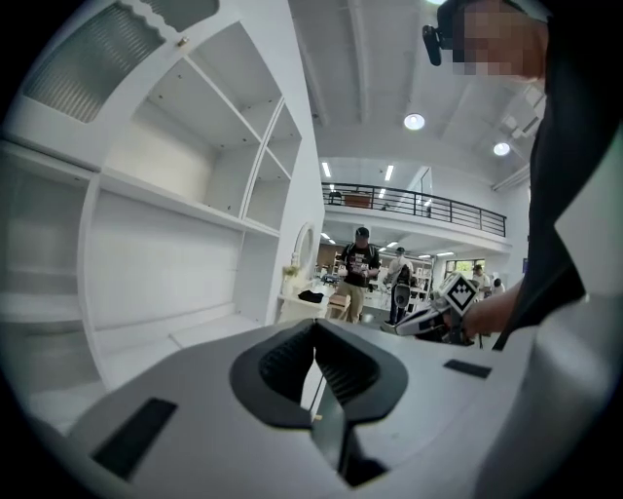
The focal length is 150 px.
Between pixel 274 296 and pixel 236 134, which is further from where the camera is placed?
pixel 274 296

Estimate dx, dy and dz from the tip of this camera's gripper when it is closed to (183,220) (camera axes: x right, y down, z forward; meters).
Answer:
(-0.502, -0.167, 0.343)

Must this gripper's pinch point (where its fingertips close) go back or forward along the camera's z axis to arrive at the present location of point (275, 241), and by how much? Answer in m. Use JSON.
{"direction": "forward", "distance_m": 0.627}

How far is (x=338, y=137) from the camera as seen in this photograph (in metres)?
4.271

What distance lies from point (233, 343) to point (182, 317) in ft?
2.242

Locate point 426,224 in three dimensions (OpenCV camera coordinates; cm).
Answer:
(346.9, -77.4, 374.0)

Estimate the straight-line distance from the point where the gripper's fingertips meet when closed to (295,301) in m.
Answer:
1.299

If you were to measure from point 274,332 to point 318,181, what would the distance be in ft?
7.183

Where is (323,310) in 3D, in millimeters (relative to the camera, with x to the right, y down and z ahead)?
(111, 574, 1336)

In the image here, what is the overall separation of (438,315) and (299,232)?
4.868ft

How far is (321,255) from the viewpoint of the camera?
608.5 centimetres

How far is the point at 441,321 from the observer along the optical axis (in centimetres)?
22.9

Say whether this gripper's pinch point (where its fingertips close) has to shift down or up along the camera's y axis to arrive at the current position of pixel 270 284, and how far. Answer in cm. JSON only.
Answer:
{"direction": "down", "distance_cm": 12.1}

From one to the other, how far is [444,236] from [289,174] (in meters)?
5.085

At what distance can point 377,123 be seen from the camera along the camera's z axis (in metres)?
3.786

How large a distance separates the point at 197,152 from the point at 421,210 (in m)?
5.313

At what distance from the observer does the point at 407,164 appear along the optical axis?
4400 millimetres

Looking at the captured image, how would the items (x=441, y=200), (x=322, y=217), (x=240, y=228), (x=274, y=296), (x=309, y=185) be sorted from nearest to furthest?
(x=240, y=228), (x=274, y=296), (x=309, y=185), (x=322, y=217), (x=441, y=200)

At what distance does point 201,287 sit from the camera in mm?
575

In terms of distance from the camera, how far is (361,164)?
5013 millimetres

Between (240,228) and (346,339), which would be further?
(240,228)

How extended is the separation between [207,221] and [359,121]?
581.7 cm

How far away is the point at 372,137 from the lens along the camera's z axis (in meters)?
4.005

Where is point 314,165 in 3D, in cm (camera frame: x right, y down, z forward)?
(3.8, -109.7, 173.5)

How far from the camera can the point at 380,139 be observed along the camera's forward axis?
396.6 cm

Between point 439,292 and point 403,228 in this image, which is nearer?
point 439,292

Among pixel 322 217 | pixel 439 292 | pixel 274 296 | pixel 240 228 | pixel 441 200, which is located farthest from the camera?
pixel 441 200
